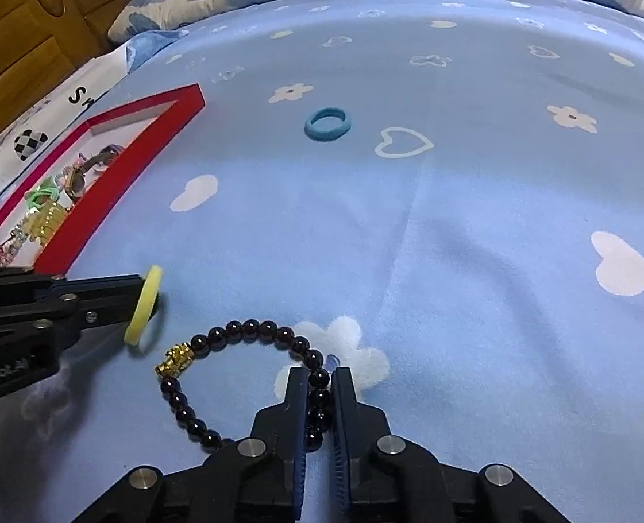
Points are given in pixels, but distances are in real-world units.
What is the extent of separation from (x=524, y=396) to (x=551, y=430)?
0.63 inches

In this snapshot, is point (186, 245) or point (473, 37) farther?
point (473, 37)

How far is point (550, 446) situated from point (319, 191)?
0.165 meters

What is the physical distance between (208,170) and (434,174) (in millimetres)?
154

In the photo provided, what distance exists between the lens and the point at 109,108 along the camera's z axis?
0.494 meters

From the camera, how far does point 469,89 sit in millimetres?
245

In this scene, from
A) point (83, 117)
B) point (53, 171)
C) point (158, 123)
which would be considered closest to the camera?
point (158, 123)

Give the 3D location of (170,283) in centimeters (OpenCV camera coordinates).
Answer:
(-7.8, 1.0, 17.1)

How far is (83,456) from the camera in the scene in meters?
0.111

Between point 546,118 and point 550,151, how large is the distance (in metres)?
0.046

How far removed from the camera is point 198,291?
16.3 centimetres

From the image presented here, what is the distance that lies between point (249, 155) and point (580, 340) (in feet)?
0.745

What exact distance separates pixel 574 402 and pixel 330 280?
0.110 metres

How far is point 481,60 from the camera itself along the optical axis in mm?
281

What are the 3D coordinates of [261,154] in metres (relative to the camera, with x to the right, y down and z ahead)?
(-0.042, -0.075, 0.237)

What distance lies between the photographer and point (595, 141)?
7.19 inches

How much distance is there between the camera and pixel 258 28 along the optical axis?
0.539m

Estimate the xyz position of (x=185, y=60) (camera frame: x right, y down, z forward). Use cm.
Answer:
(-24.0, -36.6, 52.9)

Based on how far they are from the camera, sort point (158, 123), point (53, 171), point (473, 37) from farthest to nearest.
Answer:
1. point (53, 171)
2. point (473, 37)
3. point (158, 123)

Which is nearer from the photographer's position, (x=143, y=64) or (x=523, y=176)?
(x=523, y=176)

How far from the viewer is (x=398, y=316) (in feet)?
0.436

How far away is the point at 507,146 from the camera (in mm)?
192

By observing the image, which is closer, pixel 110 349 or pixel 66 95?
pixel 110 349
